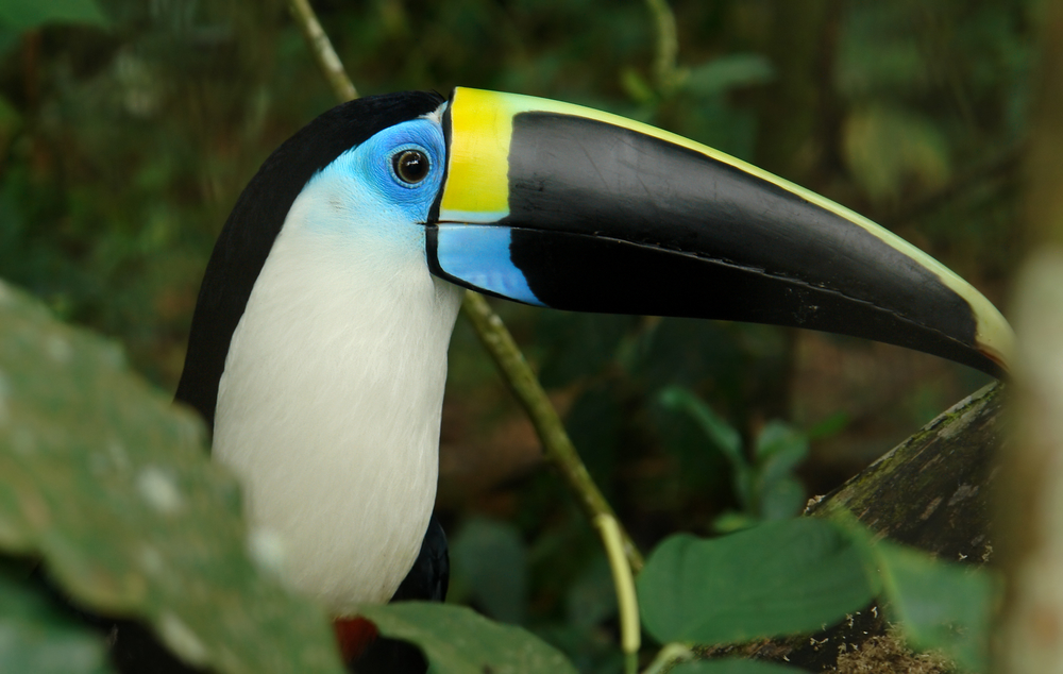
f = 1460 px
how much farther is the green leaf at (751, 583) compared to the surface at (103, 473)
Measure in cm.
6.2 centimeters.
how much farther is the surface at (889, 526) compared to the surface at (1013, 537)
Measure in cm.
18.0 centimeters.
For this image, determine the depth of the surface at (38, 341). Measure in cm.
36.4 centimeters.
